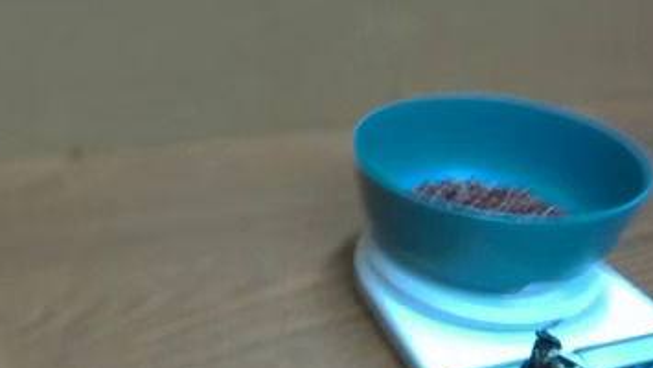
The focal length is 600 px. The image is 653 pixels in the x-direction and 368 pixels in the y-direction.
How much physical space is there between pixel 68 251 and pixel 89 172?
13.1 cm

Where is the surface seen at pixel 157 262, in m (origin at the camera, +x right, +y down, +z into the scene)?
(-0.123, 0.057, 0.423)

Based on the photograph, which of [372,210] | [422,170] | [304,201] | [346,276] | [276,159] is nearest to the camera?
[372,210]

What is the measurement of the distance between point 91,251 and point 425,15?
42.0 cm

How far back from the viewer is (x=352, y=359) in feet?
1.156

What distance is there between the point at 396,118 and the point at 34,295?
0.912ft

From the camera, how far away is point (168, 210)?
1.593 ft

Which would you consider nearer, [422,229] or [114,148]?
[422,229]

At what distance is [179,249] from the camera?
1.438 ft

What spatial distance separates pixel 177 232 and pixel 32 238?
0.114 meters

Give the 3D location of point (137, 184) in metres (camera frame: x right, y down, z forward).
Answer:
(-0.171, 0.001, 0.522)

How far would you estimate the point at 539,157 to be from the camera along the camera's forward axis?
0.437 meters

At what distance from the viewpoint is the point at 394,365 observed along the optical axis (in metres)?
0.352

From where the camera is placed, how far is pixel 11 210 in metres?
0.473

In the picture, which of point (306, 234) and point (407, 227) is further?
point (306, 234)

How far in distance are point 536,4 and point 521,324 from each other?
0.448 metres

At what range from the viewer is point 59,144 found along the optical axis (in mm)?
579

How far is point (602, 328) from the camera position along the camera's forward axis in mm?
356

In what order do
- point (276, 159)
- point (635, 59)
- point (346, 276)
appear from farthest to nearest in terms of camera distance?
1. point (635, 59)
2. point (276, 159)
3. point (346, 276)

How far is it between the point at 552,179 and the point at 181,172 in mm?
310

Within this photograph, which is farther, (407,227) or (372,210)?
(372,210)

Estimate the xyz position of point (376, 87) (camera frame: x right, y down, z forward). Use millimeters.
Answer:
(52, -105, 664)

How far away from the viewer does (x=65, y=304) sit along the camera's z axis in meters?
0.376
